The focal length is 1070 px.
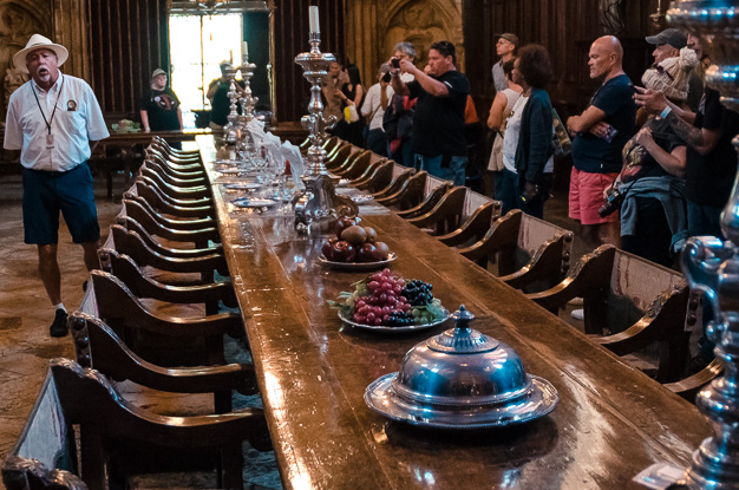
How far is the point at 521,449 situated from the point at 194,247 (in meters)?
3.96

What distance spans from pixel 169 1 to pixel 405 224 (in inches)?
465

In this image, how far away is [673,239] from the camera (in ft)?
18.4

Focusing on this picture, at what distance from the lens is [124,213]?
4.75 meters

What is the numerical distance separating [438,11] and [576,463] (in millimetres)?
15922

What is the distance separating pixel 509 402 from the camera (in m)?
2.11

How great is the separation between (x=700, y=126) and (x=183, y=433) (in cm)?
331

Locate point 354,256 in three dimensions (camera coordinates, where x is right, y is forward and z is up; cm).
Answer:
(-5, 379, -4)

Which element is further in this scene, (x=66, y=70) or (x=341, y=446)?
(x=66, y=70)

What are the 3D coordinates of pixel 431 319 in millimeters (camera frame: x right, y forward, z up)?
(165, 2867, -197)

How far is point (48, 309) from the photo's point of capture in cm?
713

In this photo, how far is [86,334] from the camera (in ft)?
8.97

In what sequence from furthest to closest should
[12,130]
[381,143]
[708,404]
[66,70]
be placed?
1. [66,70]
2. [381,143]
3. [12,130]
4. [708,404]

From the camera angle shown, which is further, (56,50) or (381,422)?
(56,50)

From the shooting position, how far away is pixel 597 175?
20.4 ft

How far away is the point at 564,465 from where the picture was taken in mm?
1906

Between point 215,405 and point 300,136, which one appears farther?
point 300,136

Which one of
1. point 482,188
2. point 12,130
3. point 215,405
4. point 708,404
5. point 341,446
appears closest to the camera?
point 708,404

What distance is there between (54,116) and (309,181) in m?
2.34

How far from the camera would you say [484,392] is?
6.88ft

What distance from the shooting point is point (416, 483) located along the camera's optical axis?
185cm

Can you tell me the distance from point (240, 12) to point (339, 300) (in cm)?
1389

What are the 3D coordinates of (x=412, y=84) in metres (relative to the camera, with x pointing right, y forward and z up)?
(0.37, 9.07, 1.37)
